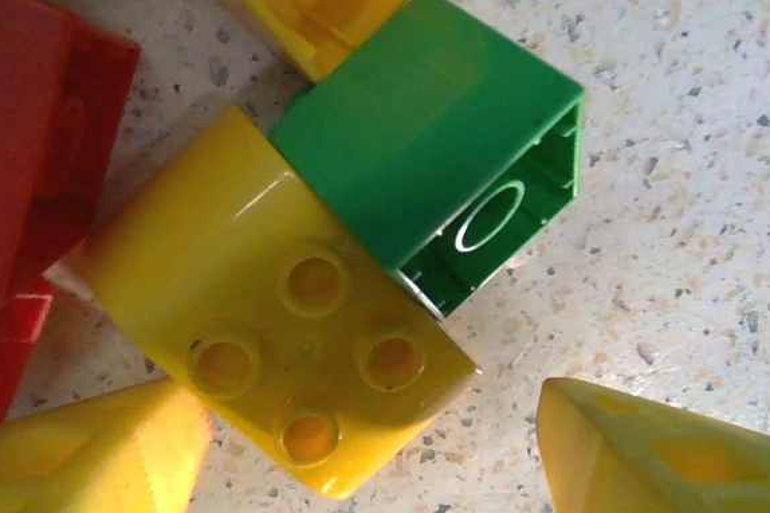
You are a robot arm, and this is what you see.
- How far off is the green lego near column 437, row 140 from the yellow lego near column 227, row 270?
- Around 32 mm
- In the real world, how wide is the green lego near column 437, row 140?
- Around 32 mm
